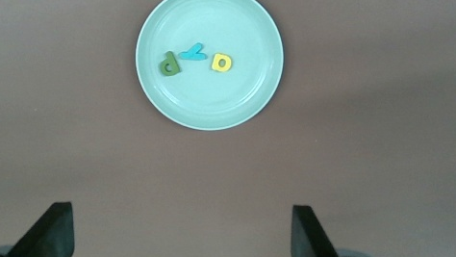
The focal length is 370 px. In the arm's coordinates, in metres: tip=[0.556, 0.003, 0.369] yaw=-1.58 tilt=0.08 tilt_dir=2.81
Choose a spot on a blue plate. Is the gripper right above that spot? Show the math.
Blue plate: at (209, 52)
Going straight down, the gripper lands at: (206, 69)
Gap right in the picture ≈ 0.004 m
Gap up in the picture ≈ 0.024 m
Picture right, in the arm's axes = (cos(yaw), sin(yaw)) = (cos(-1.58), sin(-1.58)) = (-0.009, -1.000)
Picture up, in the arm's axes = (-sin(yaw), cos(yaw)) = (1.000, -0.009)
Move = gap right × picture right + gap up × picture up = 0.004 × (-0.009, -1.000) + 0.024 × (1.000, -0.009) = (0.024, -0.004) m
Target = tip + move = (0.556, 0.003) + (0.024, -0.004) = (0.580, -0.001) m
Length of the move = √(0.024² + (-0.004)²) = 0.024 m
Lined up (within 0.02 m)? 0.024 ≥ 0.02, so no
